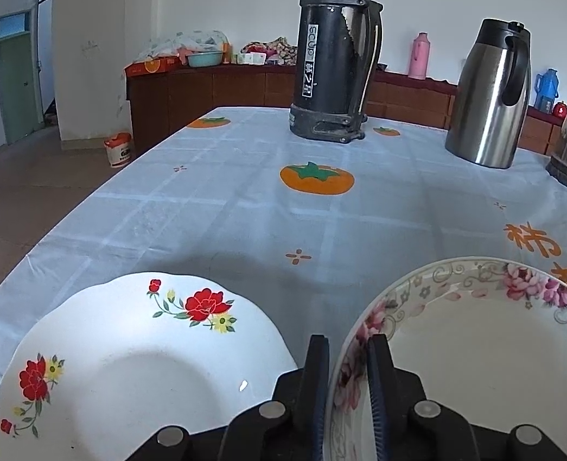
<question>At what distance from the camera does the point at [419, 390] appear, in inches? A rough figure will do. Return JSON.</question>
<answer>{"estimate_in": 3}</answer>
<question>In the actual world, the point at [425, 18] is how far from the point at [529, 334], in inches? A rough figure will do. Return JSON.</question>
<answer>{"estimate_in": 101}</answer>
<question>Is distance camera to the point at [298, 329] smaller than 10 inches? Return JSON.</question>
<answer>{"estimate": true}</answer>
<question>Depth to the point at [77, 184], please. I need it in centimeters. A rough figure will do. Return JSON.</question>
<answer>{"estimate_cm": 244}</answer>
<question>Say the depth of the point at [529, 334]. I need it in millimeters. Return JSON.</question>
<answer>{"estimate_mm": 134}</answer>
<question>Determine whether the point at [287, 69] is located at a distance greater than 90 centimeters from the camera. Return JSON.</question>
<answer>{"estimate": true}</answer>
